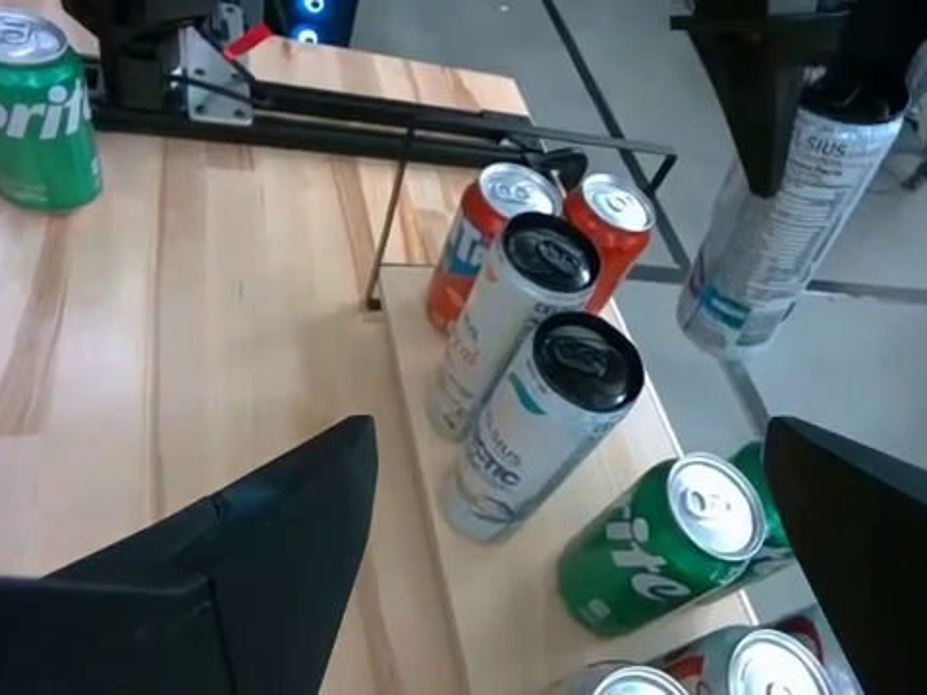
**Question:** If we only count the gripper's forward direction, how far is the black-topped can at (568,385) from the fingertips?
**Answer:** 14.7 cm more.

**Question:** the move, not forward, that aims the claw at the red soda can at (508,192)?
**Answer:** 2.3 cm to the left and 0.7 cm up in the tool frame.

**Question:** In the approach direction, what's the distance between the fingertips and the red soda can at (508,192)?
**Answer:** 29.9 cm from the fingertips.

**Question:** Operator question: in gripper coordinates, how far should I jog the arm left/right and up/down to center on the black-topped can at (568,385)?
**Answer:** Aligning the claw with the black-topped can at (568,385) in the tool frame takes 0.6 cm to the right and 5.4 cm down.

